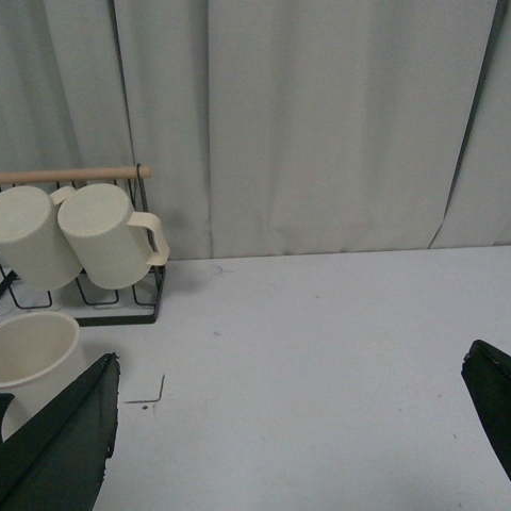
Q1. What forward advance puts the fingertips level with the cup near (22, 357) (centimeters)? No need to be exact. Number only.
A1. 23

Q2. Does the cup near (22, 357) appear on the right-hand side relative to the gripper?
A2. nope

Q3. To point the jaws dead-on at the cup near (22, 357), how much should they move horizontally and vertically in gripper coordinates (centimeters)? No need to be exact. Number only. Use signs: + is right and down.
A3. -22, 22

